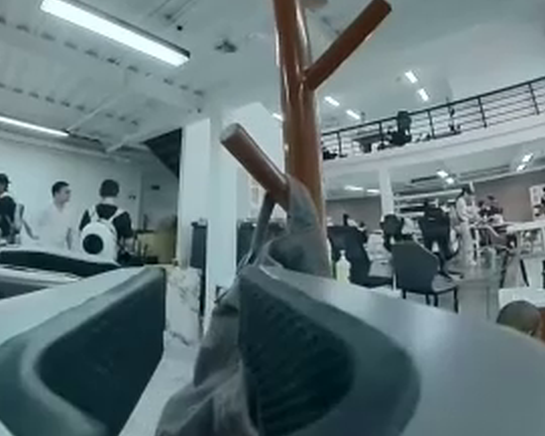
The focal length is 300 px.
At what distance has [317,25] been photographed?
2.146m

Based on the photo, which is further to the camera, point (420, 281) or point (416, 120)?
point (416, 120)

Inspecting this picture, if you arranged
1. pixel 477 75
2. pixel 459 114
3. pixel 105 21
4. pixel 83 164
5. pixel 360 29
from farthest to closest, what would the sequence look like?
pixel 459 114 → pixel 477 75 → pixel 83 164 → pixel 105 21 → pixel 360 29

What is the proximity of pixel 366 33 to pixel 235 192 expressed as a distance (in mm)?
3281

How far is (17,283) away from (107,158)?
15.294ft

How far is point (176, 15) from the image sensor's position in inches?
78.30

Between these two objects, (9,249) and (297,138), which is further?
(297,138)

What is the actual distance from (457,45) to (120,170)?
17.740 feet

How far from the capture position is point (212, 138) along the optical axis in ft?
11.135

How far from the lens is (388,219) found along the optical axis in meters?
5.895

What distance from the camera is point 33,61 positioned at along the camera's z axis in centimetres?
235.3

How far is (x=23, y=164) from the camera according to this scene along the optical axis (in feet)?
11.032

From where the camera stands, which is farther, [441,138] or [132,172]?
[441,138]

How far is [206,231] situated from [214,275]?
1.634 ft

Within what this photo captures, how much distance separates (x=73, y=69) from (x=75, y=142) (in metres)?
1.685

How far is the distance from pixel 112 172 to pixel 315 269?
15.280 ft

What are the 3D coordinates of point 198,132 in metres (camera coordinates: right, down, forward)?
(-0.900, -1.037, 3.601)

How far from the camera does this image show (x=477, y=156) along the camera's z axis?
5469 mm

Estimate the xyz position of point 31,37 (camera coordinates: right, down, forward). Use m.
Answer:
(-2.245, -1.564, 1.931)

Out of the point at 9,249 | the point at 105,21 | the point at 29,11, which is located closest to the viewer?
the point at 9,249

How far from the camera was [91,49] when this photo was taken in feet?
7.707

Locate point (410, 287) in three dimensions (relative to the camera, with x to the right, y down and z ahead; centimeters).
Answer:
(105.8, 56.4, 243.2)

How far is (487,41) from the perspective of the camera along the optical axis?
3.786 metres
